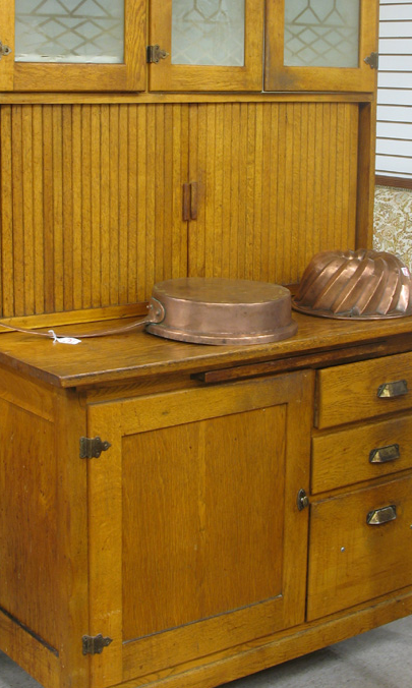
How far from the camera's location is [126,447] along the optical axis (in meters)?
2.34

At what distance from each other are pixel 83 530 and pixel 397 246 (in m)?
3.93

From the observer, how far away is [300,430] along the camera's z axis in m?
2.63

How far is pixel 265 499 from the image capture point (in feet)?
8.55

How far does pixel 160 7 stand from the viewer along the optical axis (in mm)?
2577

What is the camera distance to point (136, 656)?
2440mm

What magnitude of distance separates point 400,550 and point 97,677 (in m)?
0.96

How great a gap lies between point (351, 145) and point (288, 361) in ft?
2.84

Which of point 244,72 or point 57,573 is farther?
point 244,72

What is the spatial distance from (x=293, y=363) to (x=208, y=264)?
0.44m

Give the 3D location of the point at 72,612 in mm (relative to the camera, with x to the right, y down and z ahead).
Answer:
(-287, 575, 2307)

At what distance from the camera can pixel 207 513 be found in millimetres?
2511

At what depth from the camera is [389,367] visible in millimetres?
2770

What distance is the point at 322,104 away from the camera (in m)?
3.00

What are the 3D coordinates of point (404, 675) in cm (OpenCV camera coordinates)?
(54, 90, 292)

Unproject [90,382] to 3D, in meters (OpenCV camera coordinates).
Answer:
(-0.24, 0.08, 2.19)

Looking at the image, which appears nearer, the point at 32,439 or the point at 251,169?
the point at 32,439

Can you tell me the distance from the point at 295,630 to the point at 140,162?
1258mm

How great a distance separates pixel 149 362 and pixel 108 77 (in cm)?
74

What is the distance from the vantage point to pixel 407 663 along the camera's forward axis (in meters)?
2.99

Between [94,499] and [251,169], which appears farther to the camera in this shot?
[251,169]
